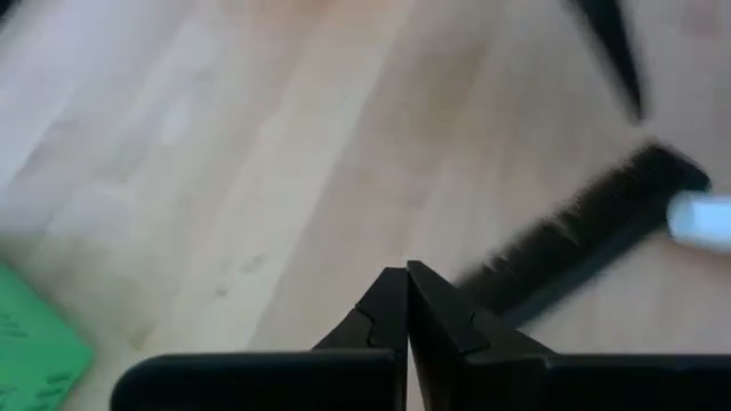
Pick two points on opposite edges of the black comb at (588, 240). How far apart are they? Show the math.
True size ≈ 2.6 cm
Endpoints: (565, 208), (605, 264)
Apparent size = √((605 − 565)² + (264 − 208)²) = 69 px
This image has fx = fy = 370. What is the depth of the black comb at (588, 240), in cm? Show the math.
Depth = focal length × true size / apparent size = 370 × 2.6 / 69 = 13.9 cm
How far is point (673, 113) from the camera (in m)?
0.16
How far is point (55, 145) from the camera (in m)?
0.22
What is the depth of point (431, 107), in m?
0.18
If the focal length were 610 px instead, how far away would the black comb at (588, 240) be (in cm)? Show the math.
Depth = focal length × true size / apparent size = 610 × 2.6 / 69 = 23.0 cm
